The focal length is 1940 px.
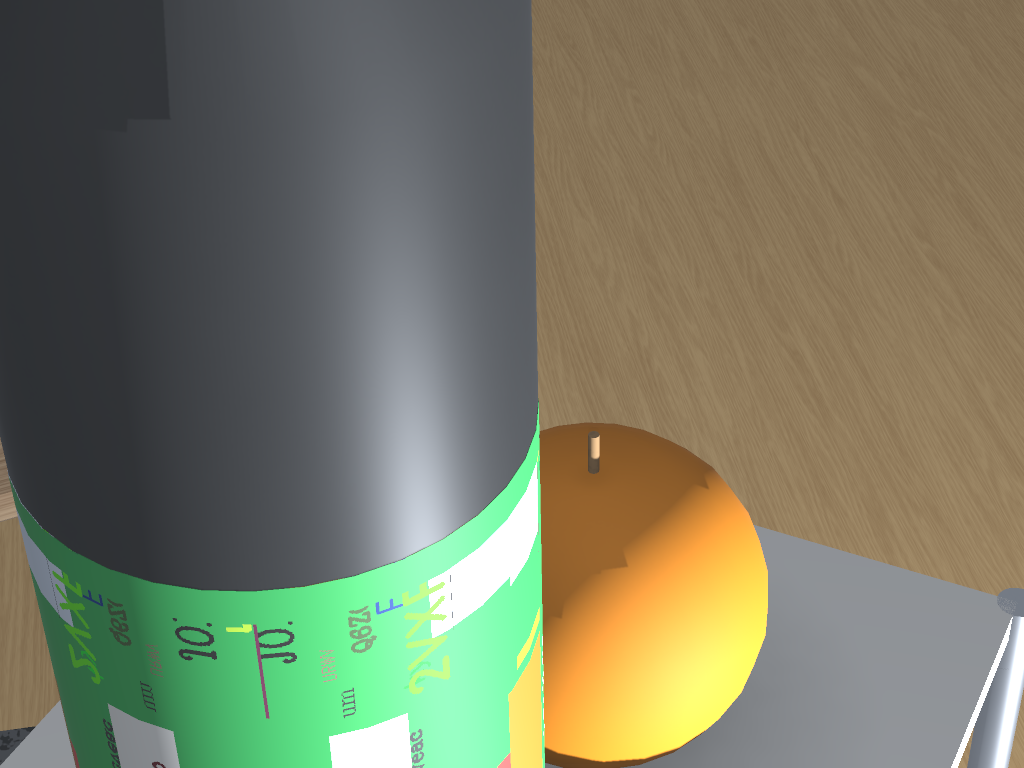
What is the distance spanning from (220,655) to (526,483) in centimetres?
5.6

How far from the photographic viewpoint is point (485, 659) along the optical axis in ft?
1.049

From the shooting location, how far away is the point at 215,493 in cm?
27.7

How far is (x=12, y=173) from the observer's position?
0.253 m

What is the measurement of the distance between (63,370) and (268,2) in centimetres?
6.4

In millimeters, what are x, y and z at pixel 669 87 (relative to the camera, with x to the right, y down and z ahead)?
(263, -496, 3245)

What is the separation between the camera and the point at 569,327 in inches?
106.26

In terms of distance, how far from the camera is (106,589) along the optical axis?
0.971 feet

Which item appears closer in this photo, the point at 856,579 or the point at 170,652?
the point at 170,652

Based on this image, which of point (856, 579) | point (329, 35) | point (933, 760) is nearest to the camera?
point (329, 35)

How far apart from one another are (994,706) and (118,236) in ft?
1.120

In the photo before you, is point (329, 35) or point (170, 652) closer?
point (329, 35)

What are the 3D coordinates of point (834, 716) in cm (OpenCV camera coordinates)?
(7.9, 8.1, 47.4)

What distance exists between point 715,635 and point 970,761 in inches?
5.94

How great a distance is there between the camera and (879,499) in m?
2.393

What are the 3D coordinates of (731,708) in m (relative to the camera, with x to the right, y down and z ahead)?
(0.054, 0.080, 0.477)

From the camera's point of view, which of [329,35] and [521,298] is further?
[521,298]

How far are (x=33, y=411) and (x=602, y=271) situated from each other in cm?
254.0

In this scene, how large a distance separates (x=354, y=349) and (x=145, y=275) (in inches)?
1.20

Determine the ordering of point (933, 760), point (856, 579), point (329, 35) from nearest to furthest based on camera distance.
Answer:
point (329, 35), point (933, 760), point (856, 579)

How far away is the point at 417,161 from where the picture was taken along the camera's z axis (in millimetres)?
256

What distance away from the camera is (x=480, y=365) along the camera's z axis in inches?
11.24

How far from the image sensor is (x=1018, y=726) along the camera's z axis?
6.857 feet
